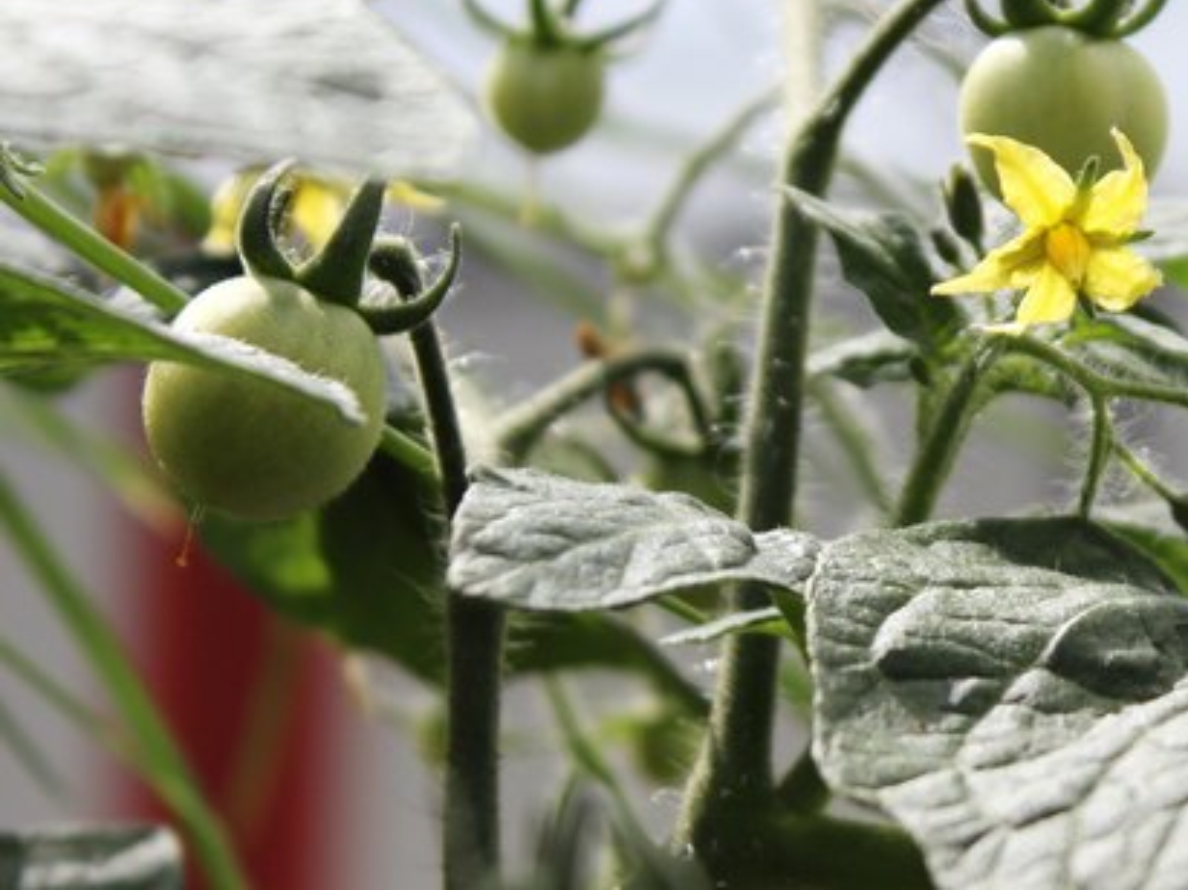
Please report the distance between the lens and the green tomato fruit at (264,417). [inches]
13.8 inches.
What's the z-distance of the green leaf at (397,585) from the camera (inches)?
18.3 inches.
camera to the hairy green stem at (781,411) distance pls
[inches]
15.3 inches.
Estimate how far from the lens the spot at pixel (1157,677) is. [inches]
13.7 inches.
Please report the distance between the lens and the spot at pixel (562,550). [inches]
13.5 inches.
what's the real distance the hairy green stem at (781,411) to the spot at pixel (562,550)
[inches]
2.0 inches.
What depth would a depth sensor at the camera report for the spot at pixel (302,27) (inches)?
12.4 inches.
